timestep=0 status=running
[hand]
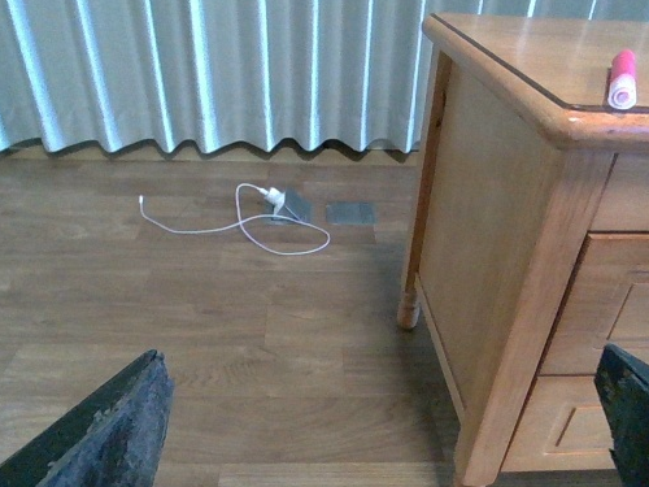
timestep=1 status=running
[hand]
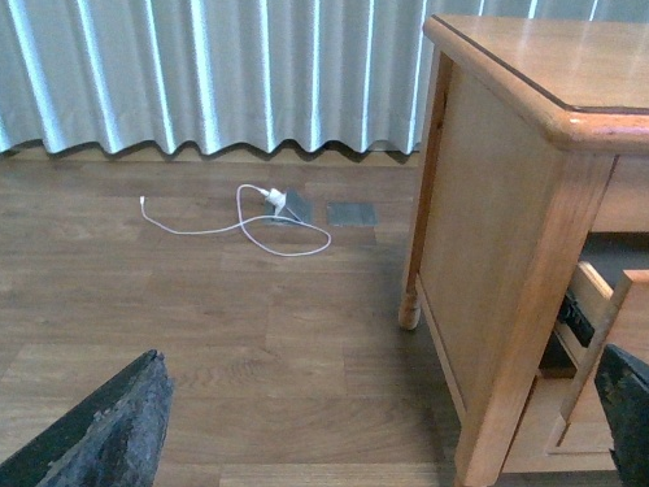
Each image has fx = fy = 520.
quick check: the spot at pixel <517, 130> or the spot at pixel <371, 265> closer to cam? spot at pixel <517, 130>
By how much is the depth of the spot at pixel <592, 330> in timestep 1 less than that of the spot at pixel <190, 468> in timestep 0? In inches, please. 11.0
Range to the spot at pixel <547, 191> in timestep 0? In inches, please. 14.5
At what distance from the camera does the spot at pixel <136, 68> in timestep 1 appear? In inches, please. 55.6
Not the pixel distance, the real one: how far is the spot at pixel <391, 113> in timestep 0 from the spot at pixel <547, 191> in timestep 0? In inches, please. 48.0
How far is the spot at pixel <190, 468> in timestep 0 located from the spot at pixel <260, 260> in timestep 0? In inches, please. 19.8
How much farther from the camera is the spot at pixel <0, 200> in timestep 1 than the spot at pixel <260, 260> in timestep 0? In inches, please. 7.2
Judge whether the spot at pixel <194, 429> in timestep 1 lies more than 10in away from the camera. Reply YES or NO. YES
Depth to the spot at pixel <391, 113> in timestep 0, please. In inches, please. 60.5
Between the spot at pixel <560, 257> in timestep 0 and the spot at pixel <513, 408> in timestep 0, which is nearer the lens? spot at pixel <560, 257> in timestep 0
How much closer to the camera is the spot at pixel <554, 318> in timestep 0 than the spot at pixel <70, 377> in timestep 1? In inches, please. 14.8
